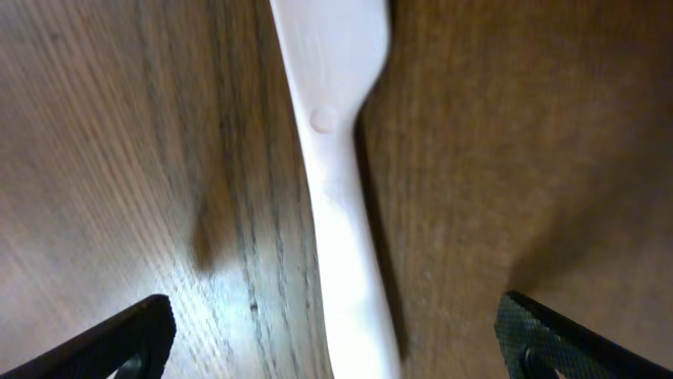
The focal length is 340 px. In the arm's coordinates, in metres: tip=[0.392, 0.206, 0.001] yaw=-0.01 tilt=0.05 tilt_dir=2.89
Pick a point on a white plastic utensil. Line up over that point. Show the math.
White plastic utensil: at (342, 211)
Spot straight below the gripper: (336, 293)
Gap right in the picture: about 0.002 m
Gap up in the picture: about 0.027 m
Picture right, in the arm's axes = (cos(yaw), sin(yaw)) = (cos(-0.01), sin(-0.01)) = (1.000, -0.010)
Picture up, in the arm's axes = (-sin(yaw), cos(yaw)) = (0.010, 1.000)
Move = gap right * picture right + gap up * picture up = 0.002 * (1.000, -0.010) + 0.027 * (0.010, 1.000) = (0.002, 0.027) m
Target = tip + move = (0.392, 0.206) + (0.002, 0.027) = (0.394, 0.233) m
Length of the move = sqrt(0.002^2 + 0.027^2) = 0.027 m
Lined up already (within 0.02 m)? 0.027 >= 0.02, so no
